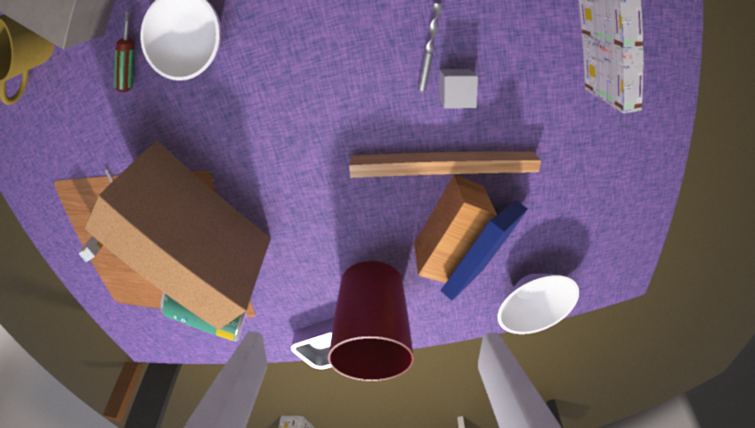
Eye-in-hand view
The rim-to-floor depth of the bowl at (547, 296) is 0.039 m.
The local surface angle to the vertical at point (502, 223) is 0 degrees.
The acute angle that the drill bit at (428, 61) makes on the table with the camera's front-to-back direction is 8 degrees.
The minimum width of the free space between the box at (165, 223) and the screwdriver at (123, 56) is 0.068 m.
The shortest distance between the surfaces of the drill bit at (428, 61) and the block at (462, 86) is 0.009 m.
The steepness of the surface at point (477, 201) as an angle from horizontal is 90 degrees.
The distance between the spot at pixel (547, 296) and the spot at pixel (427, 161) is 0.302 m.
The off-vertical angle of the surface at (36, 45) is 1 degree.
